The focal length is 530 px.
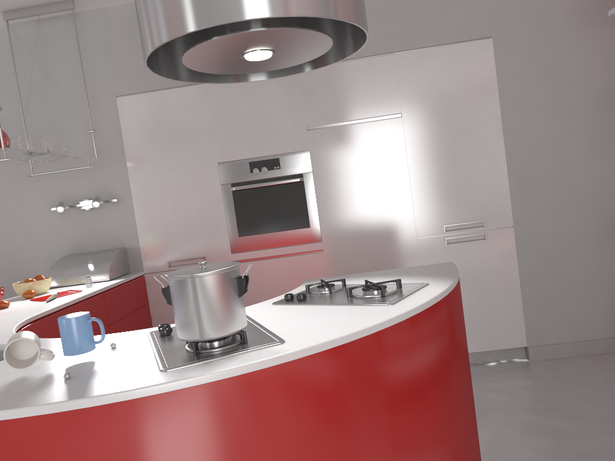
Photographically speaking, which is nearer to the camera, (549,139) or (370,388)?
(370,388)

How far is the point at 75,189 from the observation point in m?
3.52

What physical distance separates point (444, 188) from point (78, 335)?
249cm

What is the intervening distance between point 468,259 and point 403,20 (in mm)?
1539

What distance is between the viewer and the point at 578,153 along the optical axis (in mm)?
3264

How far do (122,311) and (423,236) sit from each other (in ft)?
6.22

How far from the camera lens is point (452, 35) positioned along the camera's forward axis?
327 cm

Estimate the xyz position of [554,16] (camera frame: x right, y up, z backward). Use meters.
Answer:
(1.49, 1.29, -3.21)

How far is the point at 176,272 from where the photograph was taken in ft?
4.34

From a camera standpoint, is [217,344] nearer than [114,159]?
Yes

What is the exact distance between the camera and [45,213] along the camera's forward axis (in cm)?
355

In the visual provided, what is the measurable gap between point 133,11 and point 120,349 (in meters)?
2.66

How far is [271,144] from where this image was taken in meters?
3.40

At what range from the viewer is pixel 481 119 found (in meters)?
3.29

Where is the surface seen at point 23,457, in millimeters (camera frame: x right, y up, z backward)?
(-584, -467, -1094)

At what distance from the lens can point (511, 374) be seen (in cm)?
319

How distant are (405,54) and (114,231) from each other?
2.19 metres

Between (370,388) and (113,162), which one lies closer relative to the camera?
(370,388)

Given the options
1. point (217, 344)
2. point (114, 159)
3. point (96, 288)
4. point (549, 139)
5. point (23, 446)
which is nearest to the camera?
point (23, 446)

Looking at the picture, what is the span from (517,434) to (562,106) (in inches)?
77.3

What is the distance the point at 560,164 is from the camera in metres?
3.28

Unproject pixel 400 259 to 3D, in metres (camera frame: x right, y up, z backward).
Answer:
(0.59, -0.18, -3.40)

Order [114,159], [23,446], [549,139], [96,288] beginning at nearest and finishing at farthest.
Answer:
[23,446] → [96,288] → [549,139] → [114,159]
